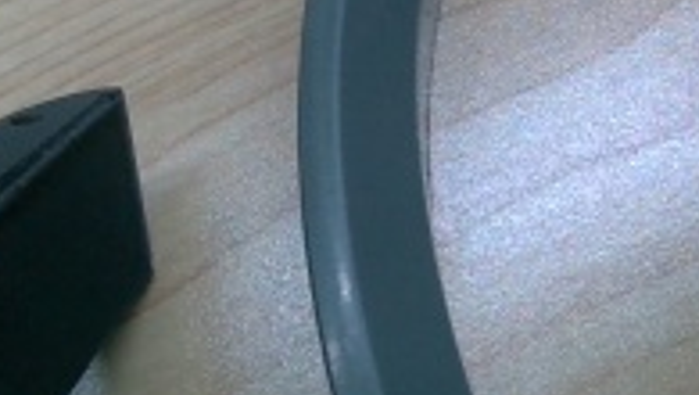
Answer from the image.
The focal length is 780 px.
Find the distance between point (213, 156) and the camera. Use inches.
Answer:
4.1 inches
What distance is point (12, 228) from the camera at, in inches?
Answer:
2.7 inches
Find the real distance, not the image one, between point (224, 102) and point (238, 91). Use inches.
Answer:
0.1 inches
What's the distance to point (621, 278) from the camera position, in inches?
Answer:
3.7 inches
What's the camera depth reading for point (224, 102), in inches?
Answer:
4.2 inches
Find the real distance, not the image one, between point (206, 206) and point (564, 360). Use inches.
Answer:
1.9 inches
